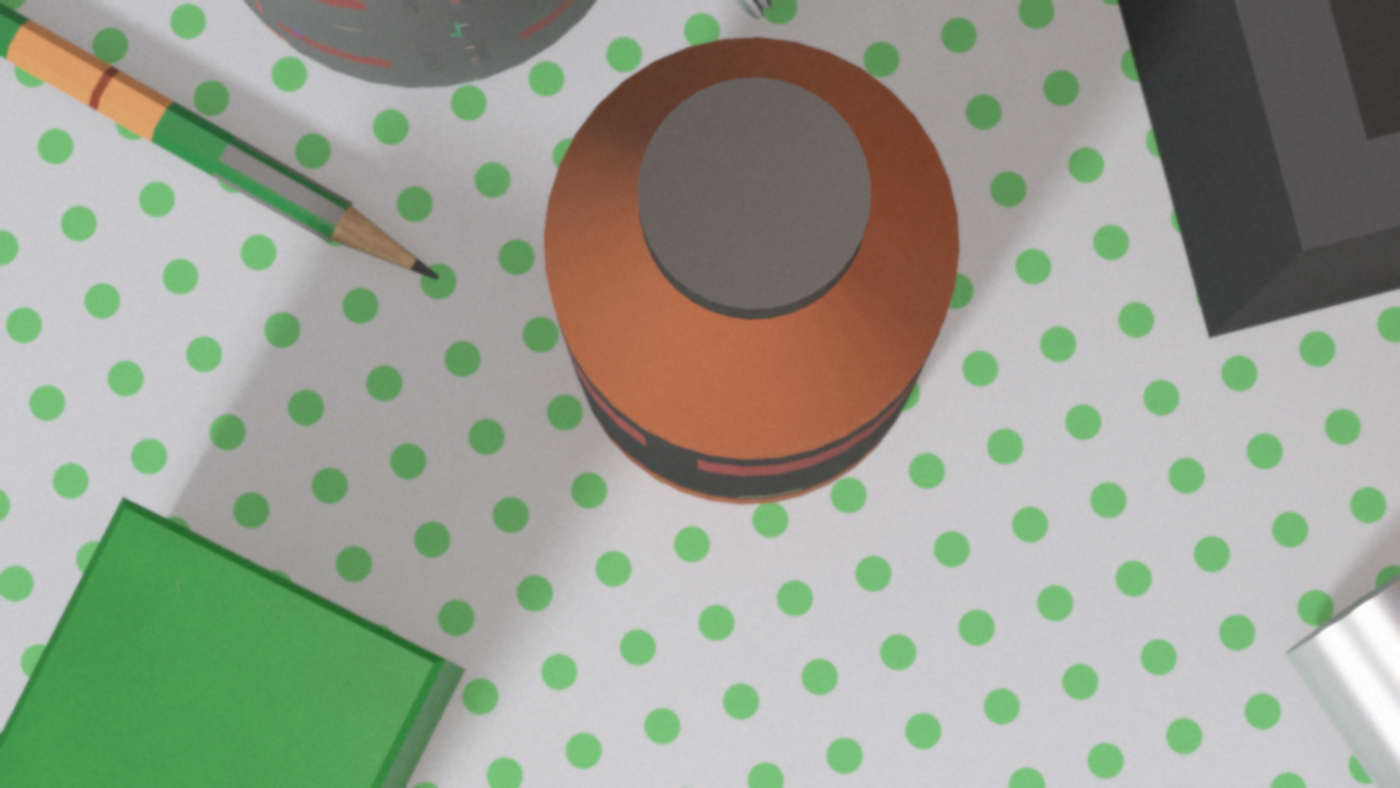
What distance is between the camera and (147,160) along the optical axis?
2.427 ft

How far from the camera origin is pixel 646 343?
602 mm

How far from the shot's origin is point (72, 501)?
2.410ft

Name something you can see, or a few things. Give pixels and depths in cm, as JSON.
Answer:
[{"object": "bottle", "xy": [750, 265], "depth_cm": 56.7}]

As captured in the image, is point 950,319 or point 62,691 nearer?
point 62,691

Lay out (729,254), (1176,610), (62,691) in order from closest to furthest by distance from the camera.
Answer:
(729,254) → (62,691) → (1176,610)

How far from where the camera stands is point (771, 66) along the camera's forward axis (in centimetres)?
60.9

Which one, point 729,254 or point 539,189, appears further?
point 539,189

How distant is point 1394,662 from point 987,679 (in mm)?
69

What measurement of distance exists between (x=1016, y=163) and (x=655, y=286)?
0.528 ft

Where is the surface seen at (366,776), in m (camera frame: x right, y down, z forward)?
(-0.051, 0.058, 0.675)

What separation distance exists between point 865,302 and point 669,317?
1.05 inches

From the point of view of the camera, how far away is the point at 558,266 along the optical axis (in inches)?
24.21

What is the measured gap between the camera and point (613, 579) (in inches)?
28.86

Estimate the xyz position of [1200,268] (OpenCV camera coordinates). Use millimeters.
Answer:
(82, -21, 724)

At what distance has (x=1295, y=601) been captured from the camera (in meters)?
0.732

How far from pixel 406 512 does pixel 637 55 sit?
3.37 inches

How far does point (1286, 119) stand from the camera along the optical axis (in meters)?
0.618
